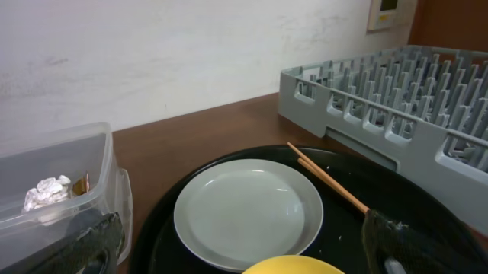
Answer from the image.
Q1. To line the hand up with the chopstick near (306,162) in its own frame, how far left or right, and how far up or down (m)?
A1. right: 0.099 metres and down: 0.139 metres

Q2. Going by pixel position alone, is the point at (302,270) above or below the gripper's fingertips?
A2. below

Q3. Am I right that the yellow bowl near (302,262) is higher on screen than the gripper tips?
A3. no

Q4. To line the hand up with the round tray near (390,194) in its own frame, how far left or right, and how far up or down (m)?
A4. right: 0.204 metres and down: 0.150 metres

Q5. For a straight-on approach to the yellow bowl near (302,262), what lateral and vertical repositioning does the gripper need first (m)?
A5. right: 0.051 metres and down: 0.121 metres

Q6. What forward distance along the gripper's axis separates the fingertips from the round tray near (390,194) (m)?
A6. 0.203 metres

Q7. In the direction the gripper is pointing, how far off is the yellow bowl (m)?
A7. 0.074 metres

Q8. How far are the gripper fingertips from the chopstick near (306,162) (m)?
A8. 0.320 metres

